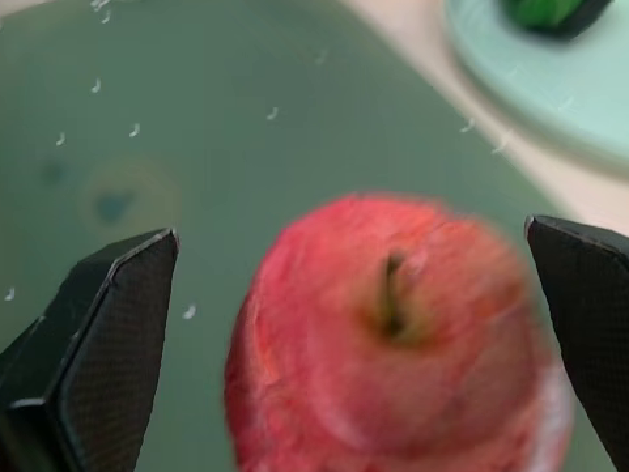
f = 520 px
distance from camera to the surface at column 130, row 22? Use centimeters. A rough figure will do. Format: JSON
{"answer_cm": 26}

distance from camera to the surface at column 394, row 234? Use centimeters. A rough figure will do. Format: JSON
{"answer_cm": 11}

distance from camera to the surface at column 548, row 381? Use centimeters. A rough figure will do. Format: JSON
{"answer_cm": 9}

